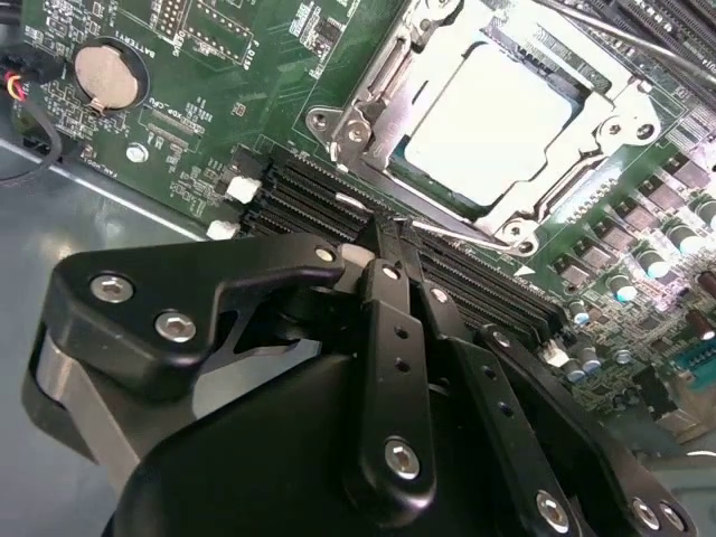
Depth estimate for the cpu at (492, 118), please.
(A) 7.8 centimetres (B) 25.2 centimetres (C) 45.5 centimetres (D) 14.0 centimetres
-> D
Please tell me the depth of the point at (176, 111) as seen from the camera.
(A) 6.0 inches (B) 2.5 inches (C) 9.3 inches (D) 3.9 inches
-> A
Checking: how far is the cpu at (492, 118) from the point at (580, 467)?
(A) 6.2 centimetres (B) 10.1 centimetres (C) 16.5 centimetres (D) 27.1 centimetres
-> B
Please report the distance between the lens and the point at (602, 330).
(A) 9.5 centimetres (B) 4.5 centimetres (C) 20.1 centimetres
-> C
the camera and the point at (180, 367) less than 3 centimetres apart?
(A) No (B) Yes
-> A
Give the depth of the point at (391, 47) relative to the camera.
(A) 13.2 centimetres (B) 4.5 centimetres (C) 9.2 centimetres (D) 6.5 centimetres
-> A
